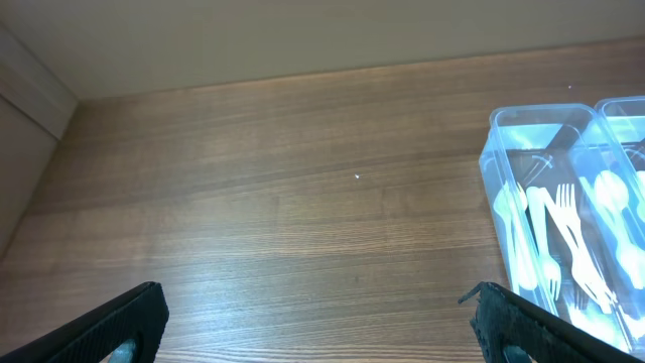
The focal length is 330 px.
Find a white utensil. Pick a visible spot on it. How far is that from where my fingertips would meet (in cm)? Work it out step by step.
Where the fingertips would meet: at (319, 298), depth ≈ 9.5 cm
White utensil: at (551, 272), depth ≈ 41.5 cm
Forward = object depth - fingertip depth = 41.5 - 9.5 = 32.0 cm
Right of the fingertips ≈ 29.4 cm
Down from the fingertips ≈ 8.2 cm
Total distance = sqrt(forward^2 + right^2 + down^2) = sqrt(32.0^2 + 29.4^2 + 8.2^2) = 44.2 cm
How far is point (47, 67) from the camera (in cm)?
64.2
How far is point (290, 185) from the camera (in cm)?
54.0
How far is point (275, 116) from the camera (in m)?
0.623
